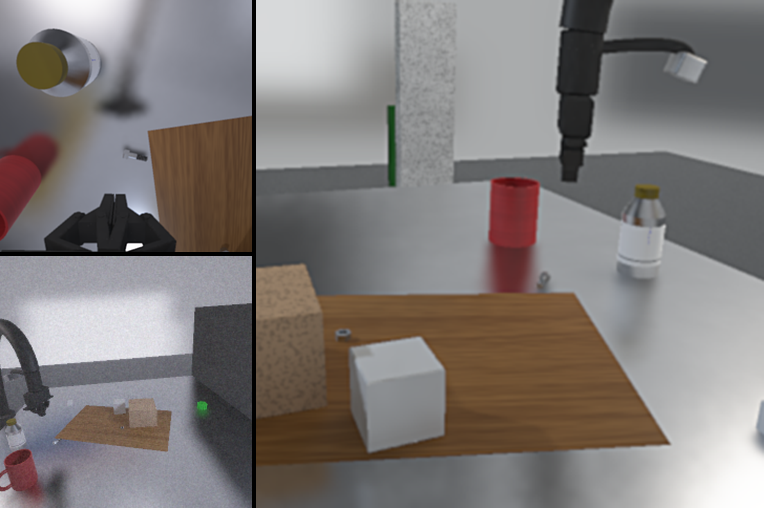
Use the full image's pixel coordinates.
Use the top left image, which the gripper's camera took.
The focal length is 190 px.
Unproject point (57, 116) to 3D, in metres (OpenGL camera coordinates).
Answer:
(-0.092, 0.012, -0.252)

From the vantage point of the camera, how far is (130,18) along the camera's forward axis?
8.36 inches

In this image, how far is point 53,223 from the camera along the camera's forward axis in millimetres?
317

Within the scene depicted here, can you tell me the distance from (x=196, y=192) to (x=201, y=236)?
0.095m

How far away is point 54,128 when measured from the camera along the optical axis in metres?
0.258

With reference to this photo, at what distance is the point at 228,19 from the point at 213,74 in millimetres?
60

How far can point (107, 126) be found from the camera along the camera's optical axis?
256 mm

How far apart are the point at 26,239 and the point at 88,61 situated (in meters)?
0.340

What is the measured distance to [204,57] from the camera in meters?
0.226

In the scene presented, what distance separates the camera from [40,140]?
0.868 feet

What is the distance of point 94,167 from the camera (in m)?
0.279

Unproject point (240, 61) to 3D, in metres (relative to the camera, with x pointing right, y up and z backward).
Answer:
(0.138, 0.078, -0.227)

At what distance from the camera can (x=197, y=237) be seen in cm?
32.6

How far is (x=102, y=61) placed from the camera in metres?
0.228

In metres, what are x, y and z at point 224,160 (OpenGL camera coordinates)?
(0.143, -0.051, -0.273)
